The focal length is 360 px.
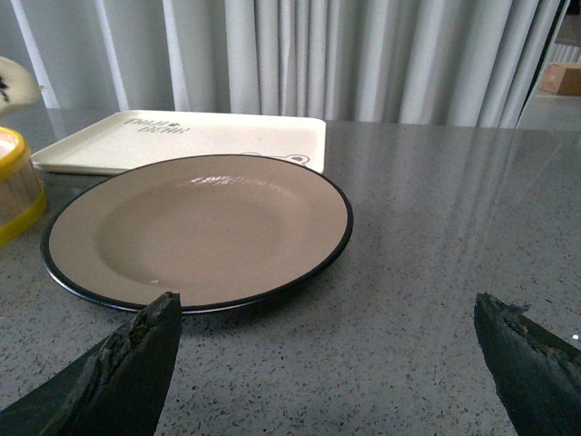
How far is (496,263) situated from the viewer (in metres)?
0.31

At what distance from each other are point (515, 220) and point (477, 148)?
24.1 centimetres

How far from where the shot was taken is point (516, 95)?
64.8 cm

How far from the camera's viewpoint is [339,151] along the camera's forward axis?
0.55 meters

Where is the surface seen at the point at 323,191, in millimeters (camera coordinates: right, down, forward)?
(28, -27, 314)

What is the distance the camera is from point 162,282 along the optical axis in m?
0.25

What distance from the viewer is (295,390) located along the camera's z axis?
201 millimetres

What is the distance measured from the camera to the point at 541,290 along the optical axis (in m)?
0.28

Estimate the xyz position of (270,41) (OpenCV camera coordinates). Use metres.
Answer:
(-0.036, -0.317, 0.629)

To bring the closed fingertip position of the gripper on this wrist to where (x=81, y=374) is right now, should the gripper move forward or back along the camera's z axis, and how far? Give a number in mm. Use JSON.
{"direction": "back", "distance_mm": 33}

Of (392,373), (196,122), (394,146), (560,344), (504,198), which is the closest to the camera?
(560,344)

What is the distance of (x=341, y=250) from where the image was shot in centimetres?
23.6

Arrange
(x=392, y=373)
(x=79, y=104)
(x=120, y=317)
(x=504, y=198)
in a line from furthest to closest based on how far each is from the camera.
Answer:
(x=79, y=104) > (x=504, y=198) > (x=120, y=317) > (x=392, y=373)

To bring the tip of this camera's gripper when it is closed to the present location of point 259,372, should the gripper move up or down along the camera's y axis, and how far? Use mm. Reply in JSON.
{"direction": "down", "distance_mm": 65}

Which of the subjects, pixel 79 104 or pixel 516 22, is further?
pixel 79 104

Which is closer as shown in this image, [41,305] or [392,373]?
[392,373]

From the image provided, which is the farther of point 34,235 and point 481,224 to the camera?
point 481,224

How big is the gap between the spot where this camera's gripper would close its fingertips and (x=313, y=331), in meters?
0.15

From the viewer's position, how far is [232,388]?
201 millimetres

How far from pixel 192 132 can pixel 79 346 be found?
46.0 centimetres

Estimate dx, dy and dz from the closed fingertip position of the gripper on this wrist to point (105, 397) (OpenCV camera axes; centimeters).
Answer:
(-4.2, 1.0, -3.4)

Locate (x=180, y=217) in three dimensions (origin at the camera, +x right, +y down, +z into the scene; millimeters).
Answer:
(-99, -4, 323)

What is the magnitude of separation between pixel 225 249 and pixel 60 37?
0.68 m

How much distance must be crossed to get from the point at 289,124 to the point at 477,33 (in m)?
0.36

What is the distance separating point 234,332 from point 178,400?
0.176 feet

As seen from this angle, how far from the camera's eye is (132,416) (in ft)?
0.25

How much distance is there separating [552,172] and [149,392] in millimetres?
577
